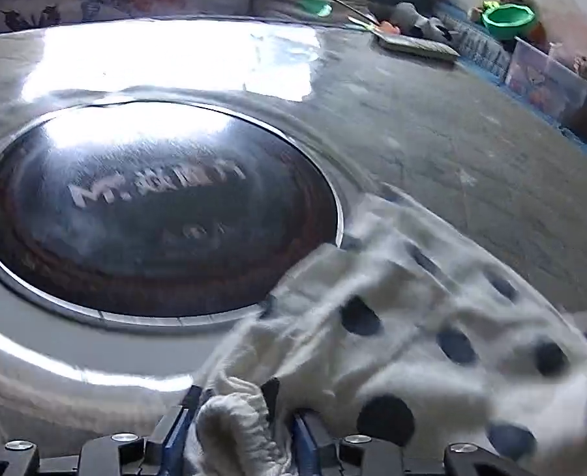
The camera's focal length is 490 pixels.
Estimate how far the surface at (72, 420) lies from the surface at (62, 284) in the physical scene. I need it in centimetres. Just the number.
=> 7.2
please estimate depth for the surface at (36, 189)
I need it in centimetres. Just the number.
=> 25.0
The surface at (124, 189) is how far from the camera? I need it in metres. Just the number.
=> 0.268
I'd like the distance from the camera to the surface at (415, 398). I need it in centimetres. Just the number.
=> 15.5
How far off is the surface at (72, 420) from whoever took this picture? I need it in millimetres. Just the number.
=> 152
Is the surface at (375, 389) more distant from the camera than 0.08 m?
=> yes
